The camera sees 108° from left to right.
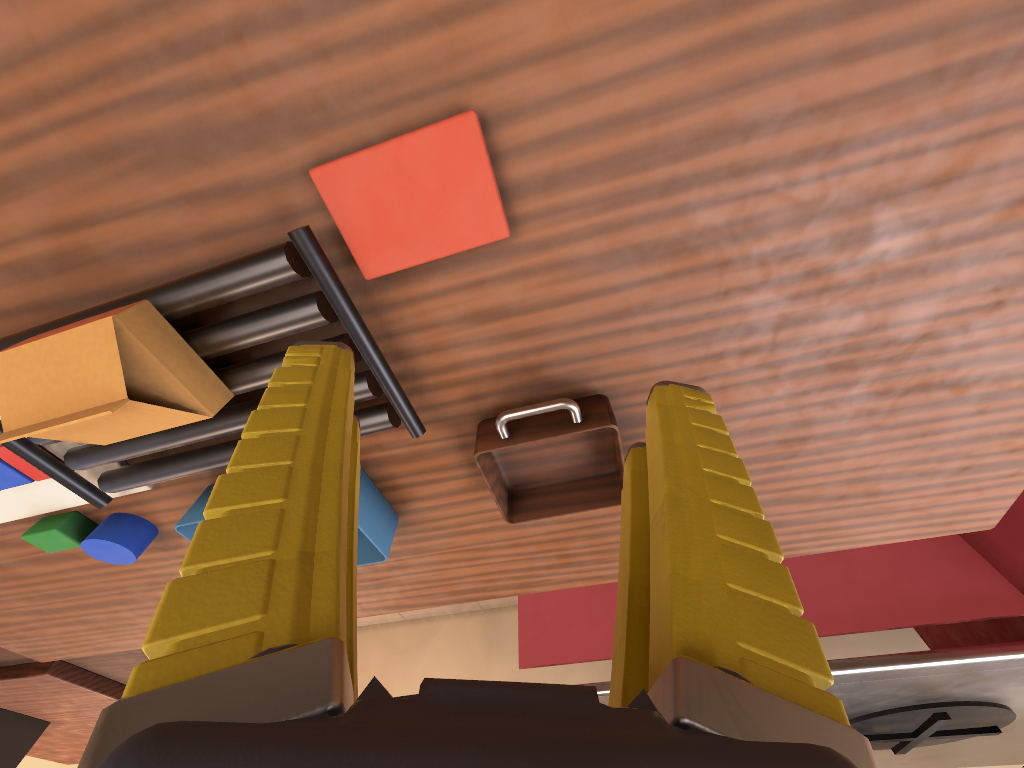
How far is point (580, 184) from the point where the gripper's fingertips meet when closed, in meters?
0.202

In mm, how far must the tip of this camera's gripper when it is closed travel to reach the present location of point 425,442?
287

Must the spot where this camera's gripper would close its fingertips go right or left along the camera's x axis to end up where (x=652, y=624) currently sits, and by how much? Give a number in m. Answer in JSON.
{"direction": "right", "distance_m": 0.031}

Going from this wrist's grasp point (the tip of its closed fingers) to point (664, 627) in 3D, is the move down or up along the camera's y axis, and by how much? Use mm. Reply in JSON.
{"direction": "down", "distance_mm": 31}

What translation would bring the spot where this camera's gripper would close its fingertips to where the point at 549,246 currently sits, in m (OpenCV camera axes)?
(0.033, -0.119, 0.144)

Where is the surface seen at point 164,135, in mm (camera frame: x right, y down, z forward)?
(-233, -167, 249)

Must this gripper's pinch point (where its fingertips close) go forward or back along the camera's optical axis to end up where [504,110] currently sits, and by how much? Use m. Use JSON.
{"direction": "forward", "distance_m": 0.094}

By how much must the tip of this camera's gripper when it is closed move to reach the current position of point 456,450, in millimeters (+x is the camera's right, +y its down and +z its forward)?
(-59, 64, 274)

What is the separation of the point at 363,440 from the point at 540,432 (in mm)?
202

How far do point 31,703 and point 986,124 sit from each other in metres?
2.421

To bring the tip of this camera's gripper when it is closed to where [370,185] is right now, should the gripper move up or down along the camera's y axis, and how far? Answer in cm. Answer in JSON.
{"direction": "up", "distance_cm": 14.7}

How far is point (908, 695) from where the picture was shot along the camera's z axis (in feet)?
2.522

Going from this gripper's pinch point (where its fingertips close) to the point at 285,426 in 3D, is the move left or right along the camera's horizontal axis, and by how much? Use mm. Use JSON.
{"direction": "left", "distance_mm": 50}

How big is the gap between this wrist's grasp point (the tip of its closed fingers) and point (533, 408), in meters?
0.188

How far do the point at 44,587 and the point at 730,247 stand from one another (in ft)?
3.525

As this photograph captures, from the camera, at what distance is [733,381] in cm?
36.5

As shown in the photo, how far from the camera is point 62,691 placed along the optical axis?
1.133 m

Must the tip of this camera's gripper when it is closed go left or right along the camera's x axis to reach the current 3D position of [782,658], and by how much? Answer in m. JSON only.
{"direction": "right", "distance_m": 0.046}

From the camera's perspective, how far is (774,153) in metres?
0.254

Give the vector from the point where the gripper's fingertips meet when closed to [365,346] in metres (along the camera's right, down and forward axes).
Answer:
(-0.116, -0.042, 0.158)
